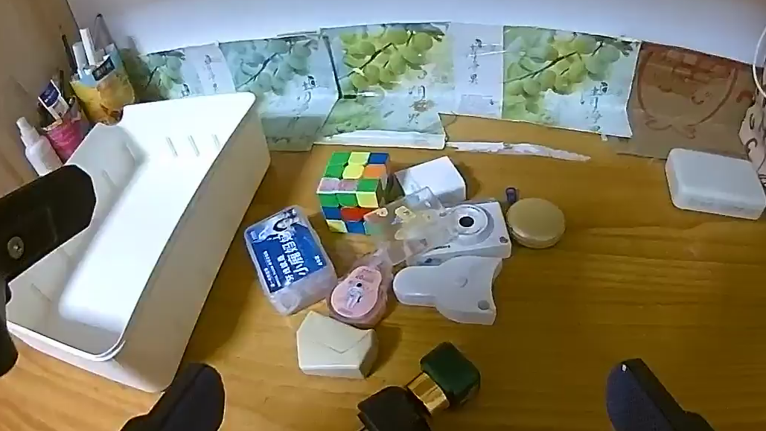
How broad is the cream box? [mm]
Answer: 42
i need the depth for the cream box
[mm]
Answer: 324
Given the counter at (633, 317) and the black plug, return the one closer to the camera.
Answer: black plug
